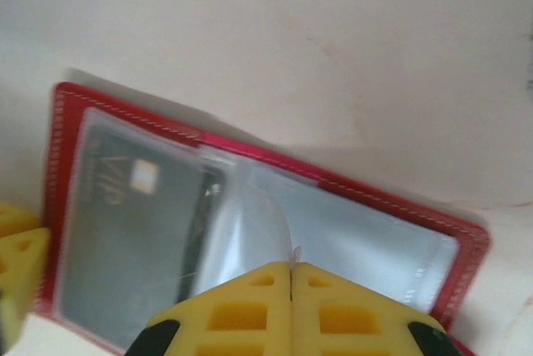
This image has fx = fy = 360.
Prompt: Determine whether the thin credit card is wider than 2.2 centimetres. True or false?
Response: True.

Prompt: How far away from the viewer does the thin credit card sit?
Response: 13.1 centimetres.

